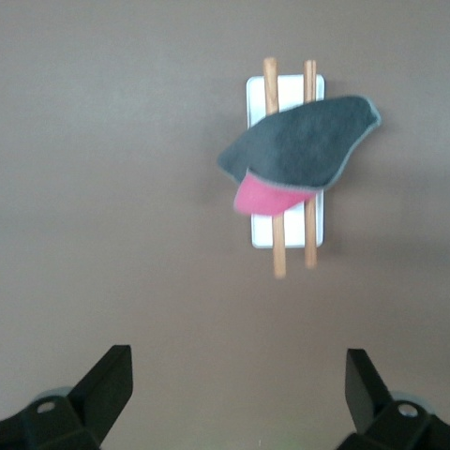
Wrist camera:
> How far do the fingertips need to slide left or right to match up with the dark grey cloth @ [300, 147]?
Looks like 51 millimetres right.
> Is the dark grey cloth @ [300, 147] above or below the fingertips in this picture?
The dark grey cloth @ [300, 147] appears above the fingertips in the picture.
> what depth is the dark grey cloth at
Somewhere near 400 millimetres.
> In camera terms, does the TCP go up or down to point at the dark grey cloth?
In the picture, up.
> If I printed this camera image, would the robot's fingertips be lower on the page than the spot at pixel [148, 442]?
No.
